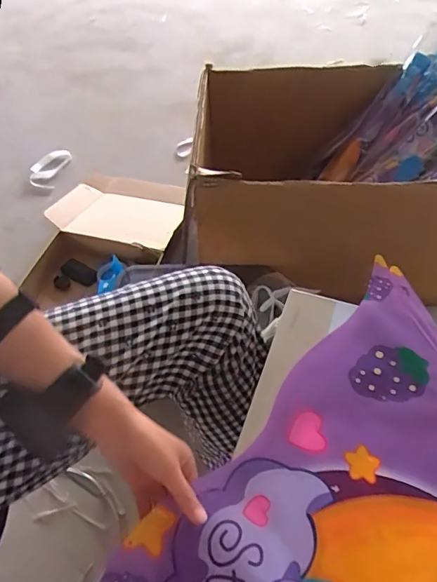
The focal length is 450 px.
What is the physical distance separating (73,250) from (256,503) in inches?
37.47

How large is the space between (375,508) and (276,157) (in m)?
0.913

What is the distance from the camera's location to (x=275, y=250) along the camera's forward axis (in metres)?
0.963

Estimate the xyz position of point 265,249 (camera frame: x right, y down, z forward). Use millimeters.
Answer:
(101, -89, 960)

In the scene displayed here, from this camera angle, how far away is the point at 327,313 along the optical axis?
60.3 cm

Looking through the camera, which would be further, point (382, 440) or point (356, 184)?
point (356, 184)

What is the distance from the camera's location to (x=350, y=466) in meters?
0.480

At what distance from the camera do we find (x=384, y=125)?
103.2 centimetres

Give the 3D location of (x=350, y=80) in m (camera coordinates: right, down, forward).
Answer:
(0.309, -0.493, 1.055)

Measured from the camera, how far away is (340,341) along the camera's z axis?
1.874ft

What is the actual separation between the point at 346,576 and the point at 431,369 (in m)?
0.245

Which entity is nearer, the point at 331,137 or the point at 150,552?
the point at 150,552

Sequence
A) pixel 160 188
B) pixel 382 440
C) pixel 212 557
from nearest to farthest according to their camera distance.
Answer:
1. pixel 212 557
2. pixel 382 440
3. pixel 160 188

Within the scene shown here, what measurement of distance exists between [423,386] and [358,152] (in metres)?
0.735

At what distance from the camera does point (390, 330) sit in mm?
573

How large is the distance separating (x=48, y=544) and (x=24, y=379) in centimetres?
60.4

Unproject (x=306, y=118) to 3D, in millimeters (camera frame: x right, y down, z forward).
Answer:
(218, -426, 1117)

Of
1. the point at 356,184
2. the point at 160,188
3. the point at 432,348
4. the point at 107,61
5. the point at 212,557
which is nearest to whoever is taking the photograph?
the point at 212,557

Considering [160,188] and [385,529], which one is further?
[160,188]

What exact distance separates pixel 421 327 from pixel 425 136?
0.598 meters

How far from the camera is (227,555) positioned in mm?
432

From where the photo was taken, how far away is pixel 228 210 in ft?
2.945

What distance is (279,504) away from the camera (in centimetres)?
46.2
